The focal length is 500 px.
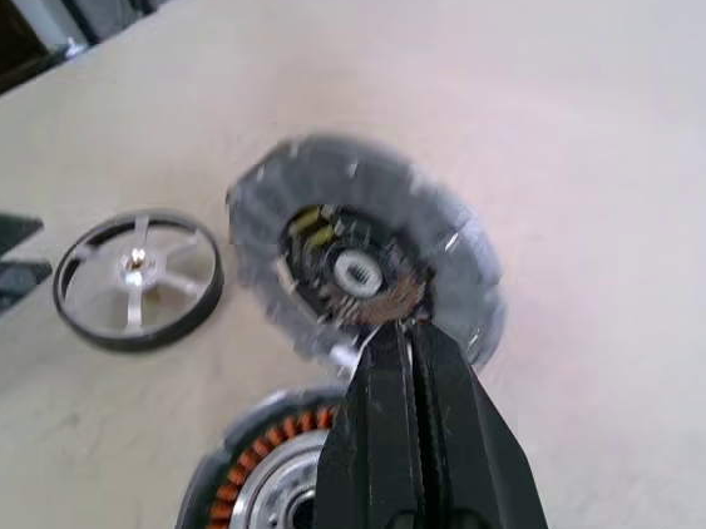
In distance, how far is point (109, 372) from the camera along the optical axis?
0.240 m

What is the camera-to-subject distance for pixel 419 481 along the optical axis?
0.062 metres

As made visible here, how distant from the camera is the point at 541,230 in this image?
0.232m

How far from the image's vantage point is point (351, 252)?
14.5cm

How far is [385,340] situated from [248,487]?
0.353 feet

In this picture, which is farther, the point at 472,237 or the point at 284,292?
the point at 284,292

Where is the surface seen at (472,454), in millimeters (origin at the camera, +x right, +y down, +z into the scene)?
(16, 25, 65)

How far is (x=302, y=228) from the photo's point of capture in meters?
0.147

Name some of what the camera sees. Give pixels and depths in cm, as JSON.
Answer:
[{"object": "flat grey round lid", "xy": [365, 250], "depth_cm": 14.1}]

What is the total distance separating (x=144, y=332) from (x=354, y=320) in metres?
0.121

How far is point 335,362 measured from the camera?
0.170m

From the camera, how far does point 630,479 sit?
163 millimetres

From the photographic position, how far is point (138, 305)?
23.3 centimetres

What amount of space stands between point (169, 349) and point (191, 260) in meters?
0.047

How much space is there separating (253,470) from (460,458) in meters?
0.123

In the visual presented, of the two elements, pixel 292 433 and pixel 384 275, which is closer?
pixel 384 275

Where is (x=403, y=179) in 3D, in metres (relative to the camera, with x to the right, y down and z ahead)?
(0.012, -0.020, 0.116)

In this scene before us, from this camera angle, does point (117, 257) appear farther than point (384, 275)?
Yes
